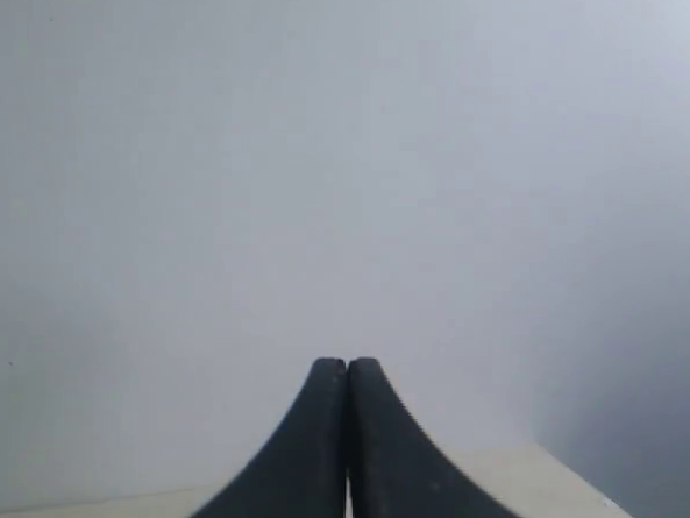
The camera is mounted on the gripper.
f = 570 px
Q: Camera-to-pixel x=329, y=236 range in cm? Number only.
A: 67.6
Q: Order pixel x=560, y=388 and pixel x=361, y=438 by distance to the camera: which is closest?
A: pixel x=361, y=438
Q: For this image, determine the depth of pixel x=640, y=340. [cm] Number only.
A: 78.3
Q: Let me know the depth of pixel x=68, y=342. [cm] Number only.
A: 63.6
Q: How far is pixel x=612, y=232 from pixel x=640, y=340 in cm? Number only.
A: 15.6
